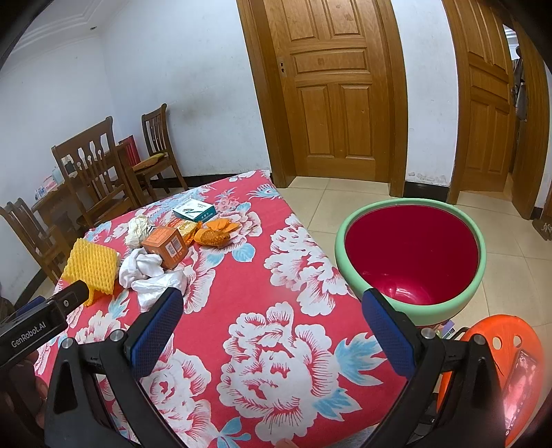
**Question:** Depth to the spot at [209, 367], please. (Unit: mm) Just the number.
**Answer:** 160

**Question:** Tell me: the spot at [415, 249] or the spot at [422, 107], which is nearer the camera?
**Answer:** spot at [415, 249]

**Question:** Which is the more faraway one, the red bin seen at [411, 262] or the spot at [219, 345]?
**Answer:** red bin seen at [411, 262]

